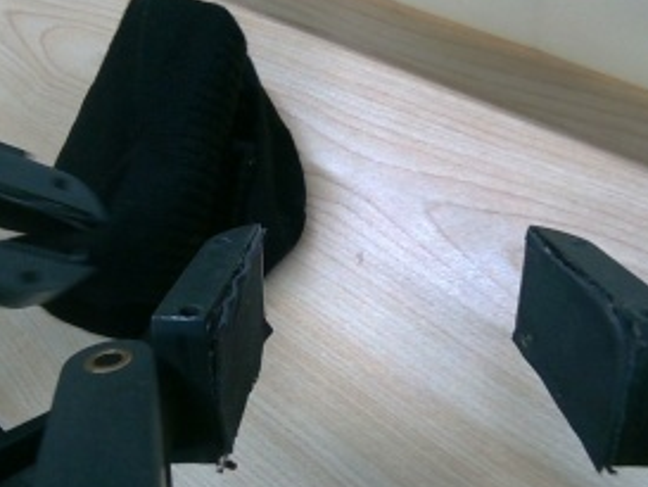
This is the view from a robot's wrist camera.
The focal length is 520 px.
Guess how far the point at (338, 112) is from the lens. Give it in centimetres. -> 18.0 centimetres
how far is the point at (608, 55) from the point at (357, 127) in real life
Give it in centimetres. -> 7.9 centimetres
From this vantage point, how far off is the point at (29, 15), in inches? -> 9.6 inches
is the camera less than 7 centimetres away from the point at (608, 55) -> nope
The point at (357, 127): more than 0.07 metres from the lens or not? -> yep
